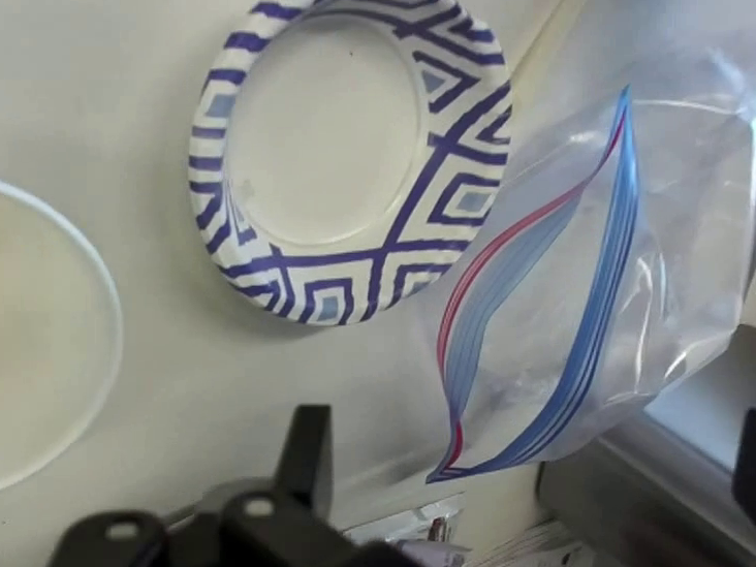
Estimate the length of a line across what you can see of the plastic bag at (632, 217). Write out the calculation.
Physical span: about 27.2 cm
Opposite edges: (485, 471), (741, 30)
Span in the image = sqrt((741 - 485)^2 + (471 - 30)^2) = 510 px
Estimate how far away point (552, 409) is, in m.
0.371
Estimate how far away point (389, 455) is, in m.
0.459
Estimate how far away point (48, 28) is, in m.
0.257
